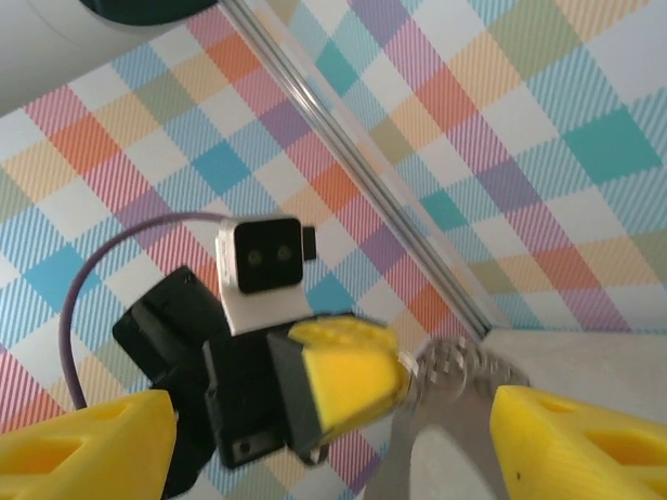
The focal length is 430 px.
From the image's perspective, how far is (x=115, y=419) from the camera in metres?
0.076

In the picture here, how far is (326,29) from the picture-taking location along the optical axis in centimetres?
77.6

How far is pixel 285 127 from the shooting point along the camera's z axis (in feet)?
3.006

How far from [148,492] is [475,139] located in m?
0.704

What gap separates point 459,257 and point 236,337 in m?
0.777

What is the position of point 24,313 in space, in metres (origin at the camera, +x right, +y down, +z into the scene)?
(-0.514, 0.105, 0.690)

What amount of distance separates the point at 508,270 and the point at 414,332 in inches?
9.87

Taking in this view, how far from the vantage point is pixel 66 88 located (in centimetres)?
76.3

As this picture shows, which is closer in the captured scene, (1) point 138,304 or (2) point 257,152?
(1) point 138,304

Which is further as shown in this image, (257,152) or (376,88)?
(257,152)

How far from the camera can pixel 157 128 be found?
815 millimetres

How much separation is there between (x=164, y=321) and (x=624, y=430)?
26.3 cm

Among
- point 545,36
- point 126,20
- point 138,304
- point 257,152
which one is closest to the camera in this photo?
point 138,304

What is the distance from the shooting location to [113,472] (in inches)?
2.70

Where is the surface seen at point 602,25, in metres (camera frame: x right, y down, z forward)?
(0.296, -0.247, 0.470)

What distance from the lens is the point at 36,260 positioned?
707mm

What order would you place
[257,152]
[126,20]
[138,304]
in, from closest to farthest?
[138,304] → [257,152] → [126,20]

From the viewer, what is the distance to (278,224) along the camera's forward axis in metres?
0.233

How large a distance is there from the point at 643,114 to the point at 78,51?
9.332 ft

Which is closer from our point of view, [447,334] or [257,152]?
[257,152]

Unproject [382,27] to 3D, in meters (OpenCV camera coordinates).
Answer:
(0.079, -0.359, 0.683)

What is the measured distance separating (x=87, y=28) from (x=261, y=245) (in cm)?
279.1

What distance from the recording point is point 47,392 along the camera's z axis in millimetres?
685
